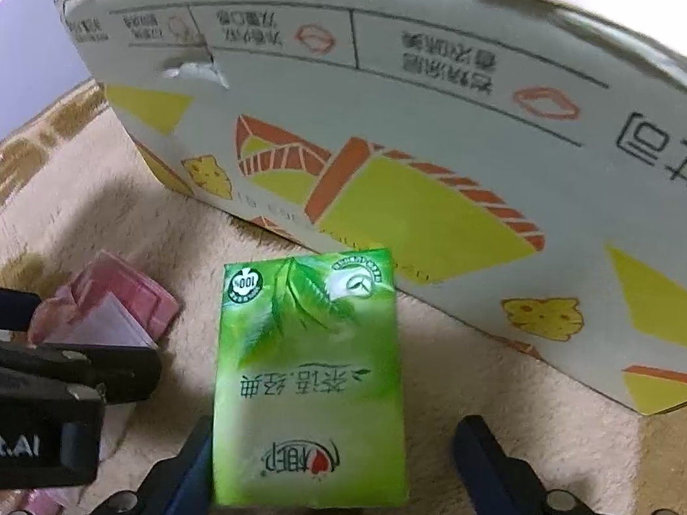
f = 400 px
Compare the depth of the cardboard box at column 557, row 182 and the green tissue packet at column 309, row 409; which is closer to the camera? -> cardboard box
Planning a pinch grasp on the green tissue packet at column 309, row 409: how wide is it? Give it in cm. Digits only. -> 5.0
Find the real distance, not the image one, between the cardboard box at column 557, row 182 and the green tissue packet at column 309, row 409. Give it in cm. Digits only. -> 7.8
